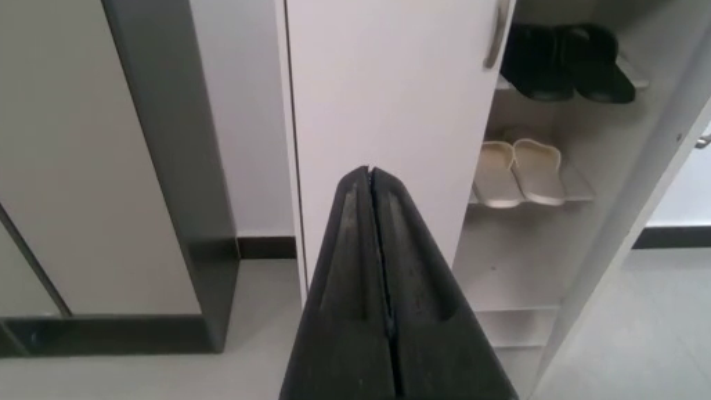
Guess how far point x=6, y=392 is from the lens. About 72.7 centimeters.
Guess how far point x=144, y=129 is from the lens. About 50.0 centimeters.
Guess how far point x=393, y=123 is from the lens. About 51.6 centimeters.
Guess how far point x=471, y=256 is from the lens. About 82.5 centimeters.
Guess how far point x=552, y=277 is from the lens. About 79.2 centimeters.
